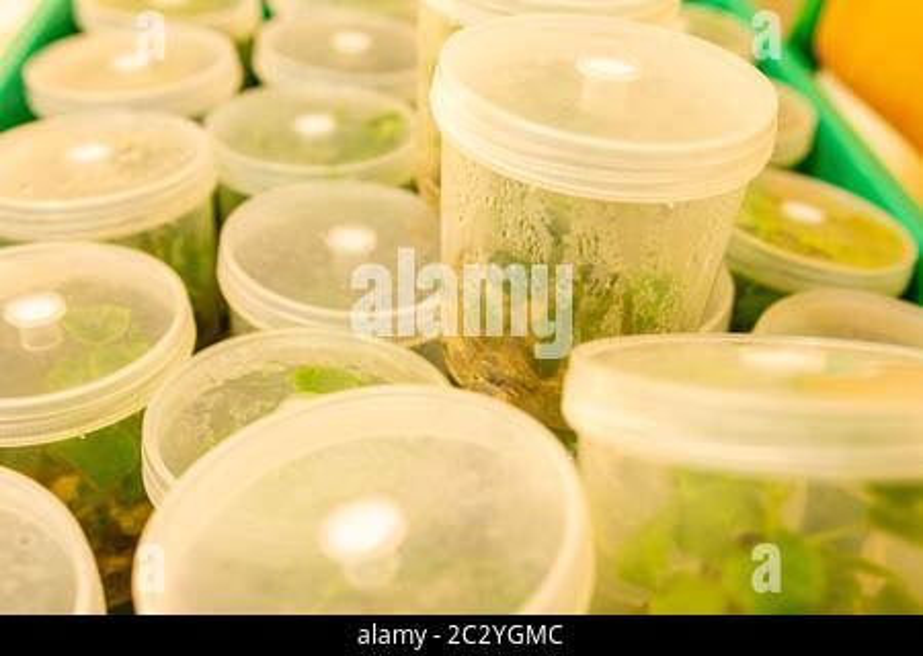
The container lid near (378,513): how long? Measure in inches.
3.4 in.
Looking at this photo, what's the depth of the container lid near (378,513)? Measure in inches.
Somewhere near 11.1 in.
